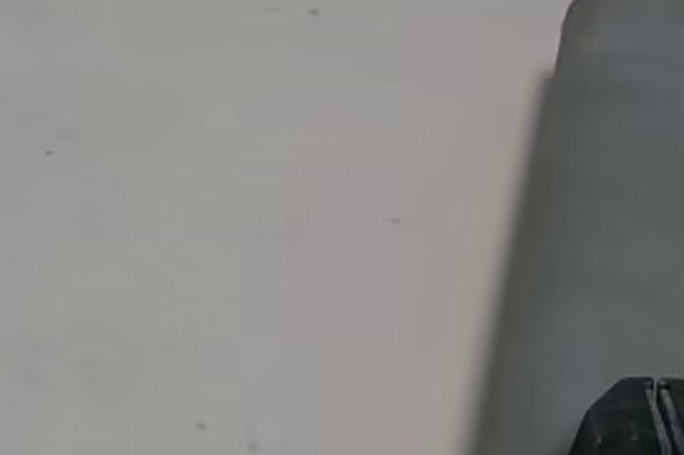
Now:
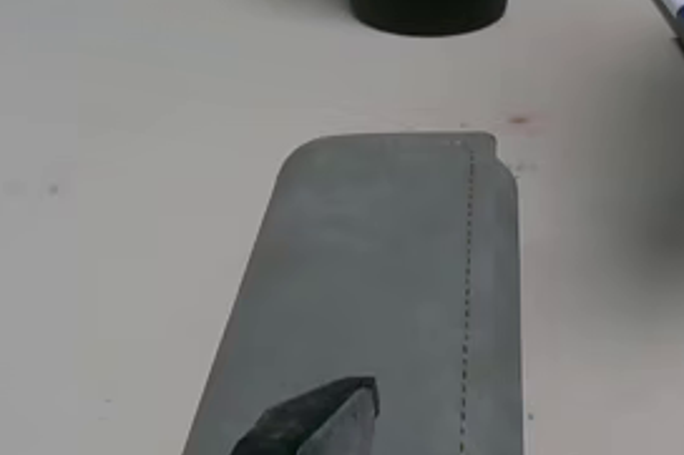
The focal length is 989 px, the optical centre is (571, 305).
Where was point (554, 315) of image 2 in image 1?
out of view
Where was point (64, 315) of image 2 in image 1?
[350, 134]
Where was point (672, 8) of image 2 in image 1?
out of view
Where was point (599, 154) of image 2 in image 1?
out of view
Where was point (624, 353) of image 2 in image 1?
out of view
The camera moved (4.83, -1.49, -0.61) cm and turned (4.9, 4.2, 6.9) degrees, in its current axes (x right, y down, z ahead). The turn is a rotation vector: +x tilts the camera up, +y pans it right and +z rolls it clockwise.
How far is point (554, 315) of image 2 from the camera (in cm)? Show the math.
In image 1: out of view, so can't triangulate
Depth: about 23.3 cm
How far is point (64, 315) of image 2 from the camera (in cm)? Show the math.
In image 1: (350, 134)
Lens distortion: too large to triangulate
Depth: about 22.6 cm
